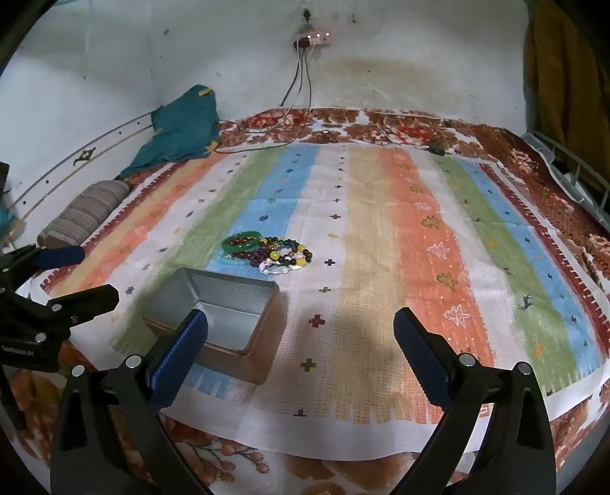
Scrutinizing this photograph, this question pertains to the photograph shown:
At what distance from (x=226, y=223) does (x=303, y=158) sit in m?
0.362

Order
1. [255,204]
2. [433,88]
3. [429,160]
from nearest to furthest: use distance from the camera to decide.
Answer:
[255,204]
[429,160]
[433,88]

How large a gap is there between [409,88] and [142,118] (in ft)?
4.604

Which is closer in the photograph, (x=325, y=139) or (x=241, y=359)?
(x=241, y=359)

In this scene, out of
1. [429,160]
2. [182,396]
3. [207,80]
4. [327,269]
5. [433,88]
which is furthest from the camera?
[207,80]

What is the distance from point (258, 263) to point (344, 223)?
6.68 inches

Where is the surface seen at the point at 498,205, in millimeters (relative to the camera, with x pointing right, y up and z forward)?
(515, 114, 458)

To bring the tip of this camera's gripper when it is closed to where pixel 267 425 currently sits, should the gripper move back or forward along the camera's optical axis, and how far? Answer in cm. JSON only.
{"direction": "forward", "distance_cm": 4.0}

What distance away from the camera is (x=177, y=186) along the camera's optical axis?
0.639 m

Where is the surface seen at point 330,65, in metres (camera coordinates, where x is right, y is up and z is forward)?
(0.117, 0.836, 0.825)

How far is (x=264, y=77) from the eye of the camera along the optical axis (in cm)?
91.2

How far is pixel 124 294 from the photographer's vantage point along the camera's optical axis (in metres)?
0.316

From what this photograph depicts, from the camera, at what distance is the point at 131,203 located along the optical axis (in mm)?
607

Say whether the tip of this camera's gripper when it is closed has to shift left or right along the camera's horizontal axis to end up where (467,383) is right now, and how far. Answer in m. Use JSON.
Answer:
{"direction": "right", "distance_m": 0.050}

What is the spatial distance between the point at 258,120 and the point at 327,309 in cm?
103.8

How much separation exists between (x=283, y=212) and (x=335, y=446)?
1.344 feet

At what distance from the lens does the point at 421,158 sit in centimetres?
66.2

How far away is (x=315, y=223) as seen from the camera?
429mm

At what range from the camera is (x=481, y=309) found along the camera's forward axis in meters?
0.254

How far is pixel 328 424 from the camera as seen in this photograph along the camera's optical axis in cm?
16.6

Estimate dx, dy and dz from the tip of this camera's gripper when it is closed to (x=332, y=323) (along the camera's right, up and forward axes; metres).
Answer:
(0.032, -0.051, 0.133)

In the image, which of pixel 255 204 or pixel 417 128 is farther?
pixel 417 128

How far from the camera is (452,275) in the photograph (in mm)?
311

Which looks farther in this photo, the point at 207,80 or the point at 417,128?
the point at 207,80

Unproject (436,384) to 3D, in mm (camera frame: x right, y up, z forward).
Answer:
(47, -48, 63)

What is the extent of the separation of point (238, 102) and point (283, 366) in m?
1.231

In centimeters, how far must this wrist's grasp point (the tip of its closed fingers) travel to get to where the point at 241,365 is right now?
11.3
